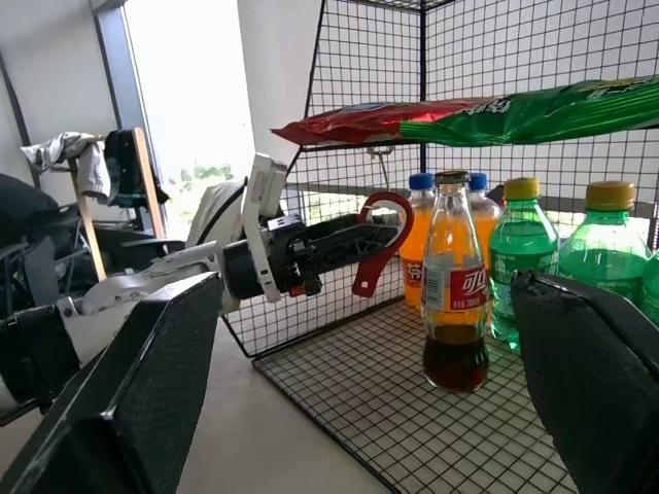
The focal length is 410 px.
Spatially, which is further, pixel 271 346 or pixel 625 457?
pixel 271 346

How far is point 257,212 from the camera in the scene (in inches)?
12.23

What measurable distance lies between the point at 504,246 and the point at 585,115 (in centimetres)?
20.2

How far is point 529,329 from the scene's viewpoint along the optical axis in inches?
3.49

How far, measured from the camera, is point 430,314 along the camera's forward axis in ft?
1.074

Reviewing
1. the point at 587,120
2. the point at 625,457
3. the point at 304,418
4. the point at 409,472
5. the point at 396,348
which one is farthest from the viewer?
the point at 396,348

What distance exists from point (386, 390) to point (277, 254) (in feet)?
0.488

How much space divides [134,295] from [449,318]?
23.5 centimetres

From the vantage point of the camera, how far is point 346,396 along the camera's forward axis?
1.117 ft

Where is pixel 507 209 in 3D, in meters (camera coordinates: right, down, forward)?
(0.164, -0.033, 0.368)

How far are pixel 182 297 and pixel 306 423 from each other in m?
0.272

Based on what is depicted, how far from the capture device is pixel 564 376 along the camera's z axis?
7.5 centimetres

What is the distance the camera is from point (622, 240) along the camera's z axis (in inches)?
11.62

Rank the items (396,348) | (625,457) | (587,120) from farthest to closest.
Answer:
(396,348) > (587,120) > (625,457)

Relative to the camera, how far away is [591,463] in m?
0.068

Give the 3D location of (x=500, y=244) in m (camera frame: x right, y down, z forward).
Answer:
(0.156, -0.001, 0.363)

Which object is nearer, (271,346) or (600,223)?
(600,223)

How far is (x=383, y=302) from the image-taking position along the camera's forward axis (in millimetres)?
508

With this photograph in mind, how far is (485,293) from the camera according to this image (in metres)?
0.325

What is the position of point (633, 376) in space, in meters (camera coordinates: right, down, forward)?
(0.046, 0.020, 0.061)

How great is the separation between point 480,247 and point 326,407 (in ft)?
0.586

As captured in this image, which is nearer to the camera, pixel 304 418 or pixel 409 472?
pixel 409 472
